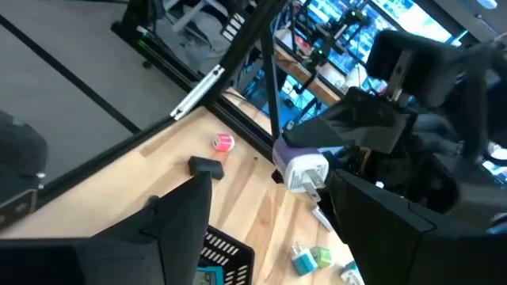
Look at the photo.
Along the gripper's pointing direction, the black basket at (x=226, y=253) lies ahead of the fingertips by 17.2 cm.
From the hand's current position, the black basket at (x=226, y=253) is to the left.
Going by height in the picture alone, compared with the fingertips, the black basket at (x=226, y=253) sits lower.
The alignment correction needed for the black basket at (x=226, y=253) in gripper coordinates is 4.6 cm left and 20.6 cm down.
